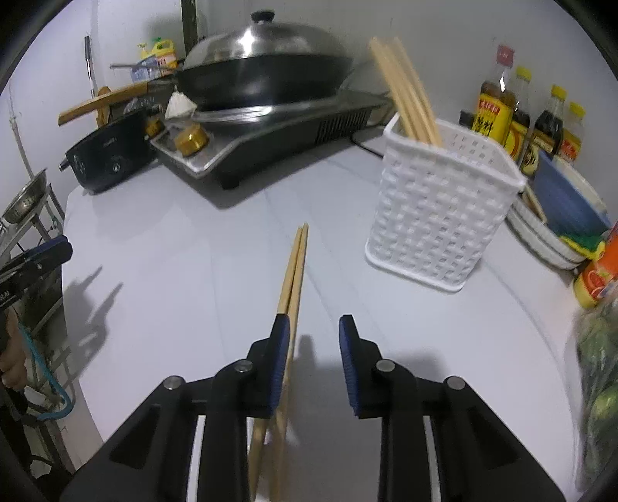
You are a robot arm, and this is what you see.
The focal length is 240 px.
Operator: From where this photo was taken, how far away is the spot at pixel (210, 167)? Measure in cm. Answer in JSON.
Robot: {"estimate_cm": 21.3}
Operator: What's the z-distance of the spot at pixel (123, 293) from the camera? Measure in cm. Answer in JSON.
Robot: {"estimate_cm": 18.6}
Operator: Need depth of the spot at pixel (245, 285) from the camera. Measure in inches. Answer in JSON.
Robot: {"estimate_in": 7.7}
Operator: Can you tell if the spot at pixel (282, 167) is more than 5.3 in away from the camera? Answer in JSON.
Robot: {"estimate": true}
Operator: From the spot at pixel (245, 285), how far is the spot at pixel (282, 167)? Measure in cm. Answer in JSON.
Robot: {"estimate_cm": 21.0}
